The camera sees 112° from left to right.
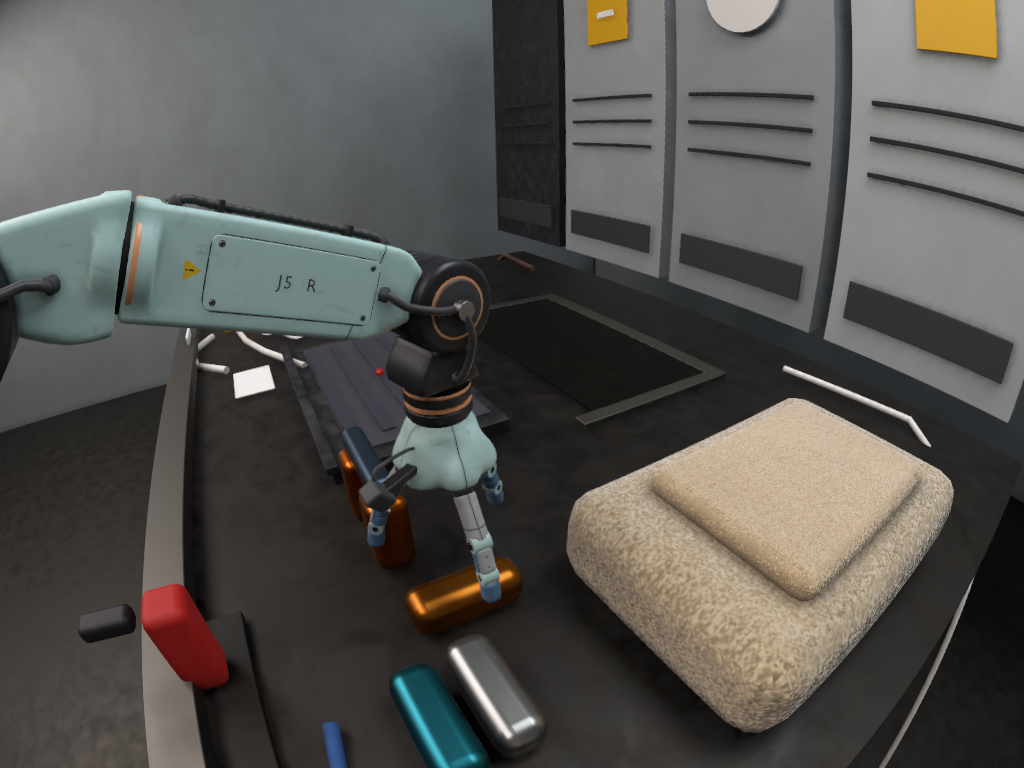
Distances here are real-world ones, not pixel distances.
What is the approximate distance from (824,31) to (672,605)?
1360 millimetres

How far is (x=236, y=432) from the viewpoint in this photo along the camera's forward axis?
0.879m

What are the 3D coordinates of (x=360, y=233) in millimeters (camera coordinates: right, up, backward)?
(-110, 109, -358)

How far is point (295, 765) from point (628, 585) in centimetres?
35.8

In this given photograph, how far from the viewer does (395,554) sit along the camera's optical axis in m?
0.580

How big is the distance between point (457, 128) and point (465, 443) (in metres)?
3.237

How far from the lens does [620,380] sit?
39.86 inches

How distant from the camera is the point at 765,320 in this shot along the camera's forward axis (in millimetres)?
2722

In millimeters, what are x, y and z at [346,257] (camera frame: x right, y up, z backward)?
(-106, 81, -316)

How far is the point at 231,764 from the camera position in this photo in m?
0.334

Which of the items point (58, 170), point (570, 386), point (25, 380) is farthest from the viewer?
point (25, 380)

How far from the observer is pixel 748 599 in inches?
15.27

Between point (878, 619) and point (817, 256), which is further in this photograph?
point (817, 256)

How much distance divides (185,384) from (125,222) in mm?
922

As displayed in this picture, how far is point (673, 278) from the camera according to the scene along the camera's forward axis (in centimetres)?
168.9

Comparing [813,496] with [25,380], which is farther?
[25,380]

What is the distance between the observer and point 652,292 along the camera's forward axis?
3.496m

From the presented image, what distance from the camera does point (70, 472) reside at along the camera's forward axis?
1.919m

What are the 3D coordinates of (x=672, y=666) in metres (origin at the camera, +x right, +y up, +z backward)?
(0.151, -0.266, -0.427)

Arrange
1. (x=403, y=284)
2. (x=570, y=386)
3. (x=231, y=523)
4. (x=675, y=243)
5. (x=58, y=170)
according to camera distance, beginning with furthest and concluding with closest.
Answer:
(x=58, y=170)
(x=675, y=243)
(x=570, y=386)
(x=231, y=523)
(x=403, y=284)

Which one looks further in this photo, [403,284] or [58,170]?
[58,170]

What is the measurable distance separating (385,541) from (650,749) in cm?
35.9

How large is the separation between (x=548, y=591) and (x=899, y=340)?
1080 mm
